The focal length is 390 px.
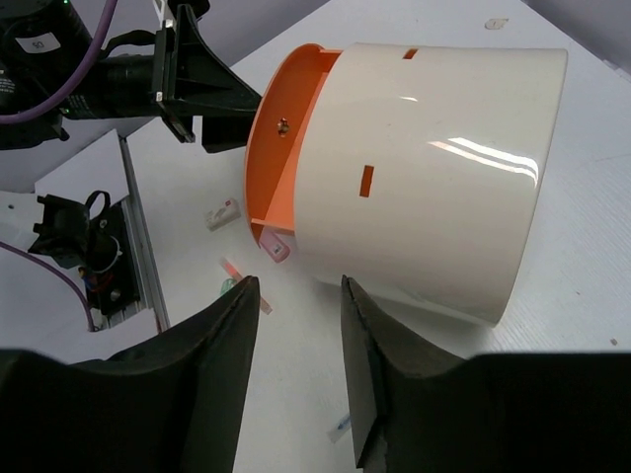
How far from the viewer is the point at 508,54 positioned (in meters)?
0.274

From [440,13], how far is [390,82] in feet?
1.469

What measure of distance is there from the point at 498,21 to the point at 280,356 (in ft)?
1.920

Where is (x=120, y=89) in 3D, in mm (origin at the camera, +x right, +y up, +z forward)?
(-179, 135, 355)

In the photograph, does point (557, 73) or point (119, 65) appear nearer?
point (557, 73)

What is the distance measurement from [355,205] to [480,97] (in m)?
0.110

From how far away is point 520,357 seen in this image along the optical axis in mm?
34

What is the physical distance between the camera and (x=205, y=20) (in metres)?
0.712

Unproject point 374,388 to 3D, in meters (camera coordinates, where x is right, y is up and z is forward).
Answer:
(0.011, -0.028, 0.069)

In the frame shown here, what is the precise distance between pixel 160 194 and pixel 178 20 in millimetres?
402

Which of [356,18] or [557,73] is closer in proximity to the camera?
[557,73]

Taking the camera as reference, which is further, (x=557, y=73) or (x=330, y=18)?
(x=330, y=18)

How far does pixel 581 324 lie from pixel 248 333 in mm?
413

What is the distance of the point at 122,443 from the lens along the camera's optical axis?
1.98 inches

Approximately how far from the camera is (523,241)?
0.241 m

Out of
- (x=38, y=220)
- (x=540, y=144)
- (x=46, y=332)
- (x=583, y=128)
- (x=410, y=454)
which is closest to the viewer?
(x=410, y=454)

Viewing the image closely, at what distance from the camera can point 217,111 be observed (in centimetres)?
33.8

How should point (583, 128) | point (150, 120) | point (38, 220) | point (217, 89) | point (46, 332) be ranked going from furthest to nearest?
1. point (150, 120)
2. point (46, 332)
3. point (38, 220)
4. point (583, 128)
5. point (217, 89)

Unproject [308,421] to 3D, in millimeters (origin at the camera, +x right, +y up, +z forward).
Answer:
(-8, -221, 458)

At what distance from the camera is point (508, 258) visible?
248 mm

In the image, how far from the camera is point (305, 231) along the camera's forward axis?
309 millimetres

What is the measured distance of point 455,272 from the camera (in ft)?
0.888

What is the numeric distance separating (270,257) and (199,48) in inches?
11.70
